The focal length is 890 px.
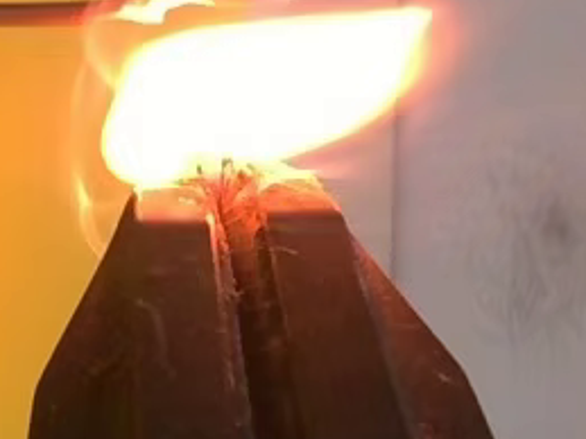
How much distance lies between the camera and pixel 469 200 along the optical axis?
661 mm

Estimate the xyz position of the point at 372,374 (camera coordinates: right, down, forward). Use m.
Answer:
(0.006, 0.011, 0.069)

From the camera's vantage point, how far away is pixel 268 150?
4.24 inches

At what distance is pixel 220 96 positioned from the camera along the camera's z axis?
0.338 ft

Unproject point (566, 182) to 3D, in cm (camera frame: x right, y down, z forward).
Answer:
(18.4, -2.8, 64.0)

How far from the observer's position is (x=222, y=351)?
0.222ft

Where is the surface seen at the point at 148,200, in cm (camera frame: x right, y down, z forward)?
(-1.3, -0.2, 8.1)

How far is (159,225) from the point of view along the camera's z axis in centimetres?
7.8

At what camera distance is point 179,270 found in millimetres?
73

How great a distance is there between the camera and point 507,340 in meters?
0.62

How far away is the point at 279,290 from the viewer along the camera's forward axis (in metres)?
0.07

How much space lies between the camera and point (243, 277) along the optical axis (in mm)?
79

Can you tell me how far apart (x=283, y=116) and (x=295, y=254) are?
30 millimetres
